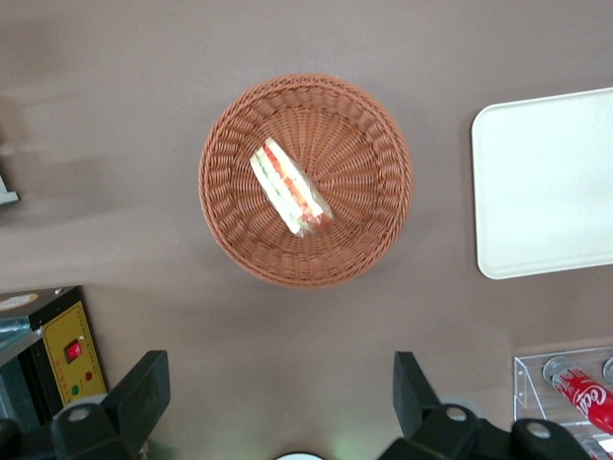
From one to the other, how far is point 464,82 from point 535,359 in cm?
47.0

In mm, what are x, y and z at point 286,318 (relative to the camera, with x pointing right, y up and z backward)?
(-32, -145, -628)

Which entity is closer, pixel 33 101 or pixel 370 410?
pixel 33 101

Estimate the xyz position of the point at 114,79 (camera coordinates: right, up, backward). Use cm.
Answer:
(-27.6, 21.6, -55.4)

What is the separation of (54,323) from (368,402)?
19.98 inches

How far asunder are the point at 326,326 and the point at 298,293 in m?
0.07

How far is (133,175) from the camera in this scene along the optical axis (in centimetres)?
58.3

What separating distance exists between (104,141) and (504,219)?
0.62 meters

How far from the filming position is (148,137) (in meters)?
0.57

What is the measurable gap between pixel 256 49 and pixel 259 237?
26.9 centimetres

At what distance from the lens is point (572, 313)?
0.62 m

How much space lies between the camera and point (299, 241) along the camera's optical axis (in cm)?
59.0

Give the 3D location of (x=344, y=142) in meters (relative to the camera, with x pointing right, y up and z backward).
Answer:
(0.054, 0.126, -0.554)

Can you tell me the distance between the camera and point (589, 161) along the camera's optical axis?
1.856 ft

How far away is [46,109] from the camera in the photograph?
564 millimetres

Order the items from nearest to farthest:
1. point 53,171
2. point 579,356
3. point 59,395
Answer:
point 59,395 < point 53,171 < point 579,356

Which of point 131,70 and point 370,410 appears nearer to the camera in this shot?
point 131,70

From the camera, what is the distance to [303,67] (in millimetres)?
547

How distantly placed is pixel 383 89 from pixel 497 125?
0.578ft

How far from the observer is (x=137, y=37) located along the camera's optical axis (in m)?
0.54

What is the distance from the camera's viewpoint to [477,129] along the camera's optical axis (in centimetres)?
55.9

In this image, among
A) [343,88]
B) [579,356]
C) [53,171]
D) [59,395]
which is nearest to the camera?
[343,88]

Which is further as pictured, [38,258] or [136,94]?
[38,258]
